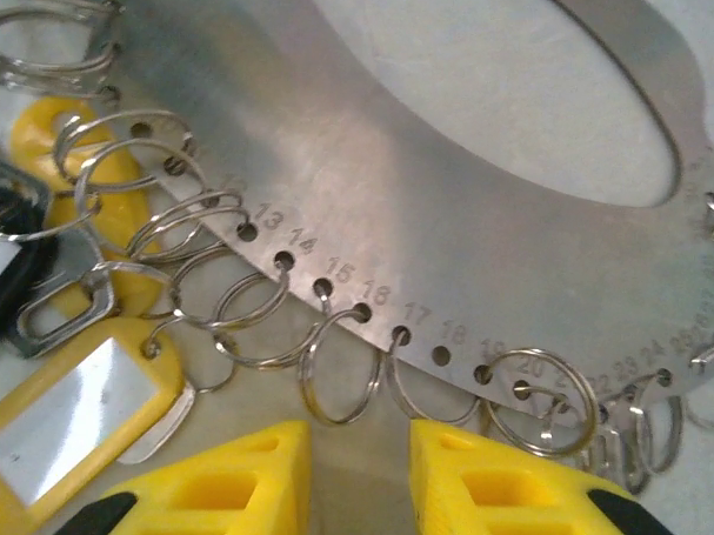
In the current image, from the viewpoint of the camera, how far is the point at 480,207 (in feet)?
0.360

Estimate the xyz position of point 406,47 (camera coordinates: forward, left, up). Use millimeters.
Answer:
(112, -12, 53)

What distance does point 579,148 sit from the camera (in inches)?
4.61

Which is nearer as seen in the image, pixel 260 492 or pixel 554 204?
pixel 260 492

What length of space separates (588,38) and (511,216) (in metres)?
0.056

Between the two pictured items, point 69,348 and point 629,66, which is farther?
point 629,66

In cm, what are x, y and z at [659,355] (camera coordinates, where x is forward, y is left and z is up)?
(11.3, -7.4, -2.2)

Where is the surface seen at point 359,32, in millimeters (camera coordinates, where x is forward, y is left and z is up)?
(110, -1, 56)

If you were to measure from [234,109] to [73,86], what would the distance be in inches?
1.31

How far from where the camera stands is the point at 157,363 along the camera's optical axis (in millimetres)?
90

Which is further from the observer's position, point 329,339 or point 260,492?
point 329,339

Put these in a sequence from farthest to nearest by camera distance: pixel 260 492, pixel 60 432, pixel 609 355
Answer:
pixel 609 355 → pixel 60 432 → pixel 260 492

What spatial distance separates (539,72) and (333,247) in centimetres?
7.1

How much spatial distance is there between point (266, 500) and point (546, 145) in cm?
10.1

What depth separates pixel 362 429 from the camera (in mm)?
98

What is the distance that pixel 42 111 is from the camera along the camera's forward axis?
9.4 centimetres

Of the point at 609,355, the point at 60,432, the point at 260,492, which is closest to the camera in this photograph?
the point at 260,492

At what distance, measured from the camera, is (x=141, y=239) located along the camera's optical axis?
0.309 feet

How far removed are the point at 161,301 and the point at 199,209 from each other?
0.068 feet

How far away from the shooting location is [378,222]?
0.343 ft

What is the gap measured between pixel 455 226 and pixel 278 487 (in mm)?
68

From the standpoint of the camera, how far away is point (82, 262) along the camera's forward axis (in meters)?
0.091

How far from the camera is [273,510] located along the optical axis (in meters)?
0.060
